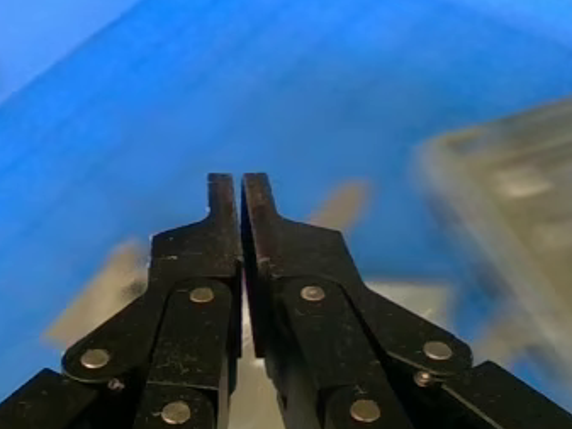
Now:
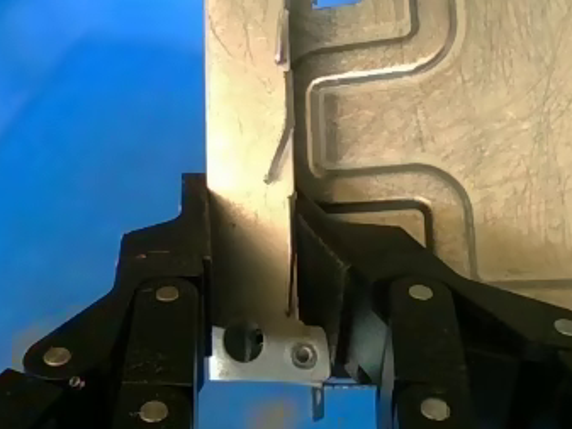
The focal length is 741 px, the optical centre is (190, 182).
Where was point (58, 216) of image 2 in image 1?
[188, 115]
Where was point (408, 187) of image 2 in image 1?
out of view
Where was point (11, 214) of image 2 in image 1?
[130, 99]
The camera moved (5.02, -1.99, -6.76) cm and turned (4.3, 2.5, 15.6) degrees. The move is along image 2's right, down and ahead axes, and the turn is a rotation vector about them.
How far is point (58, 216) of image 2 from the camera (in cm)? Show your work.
Match in image 1: (188, 115)
Lens distortion: small
Without the rotation = (188, 115) rotated by (-4.3, -2.5, -15.6) degrees = (146, 177)
Shift in x = 146 - 58 = 88 px
Pixels from centre = 146 - 190 = -44 px
Depth = (focal length * move right - pixels from centre * move ahead) / shift = (741 * 5.02 - (-44) * (-6.76)) / 88 = (3719.82 - 297.44) / 88 = 3422.38 / 88 = 38.9 cm
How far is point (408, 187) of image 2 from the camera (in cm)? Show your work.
Match in image 1: out of view, so can't triangulate
Estimated depth ≈ 17.1 cm
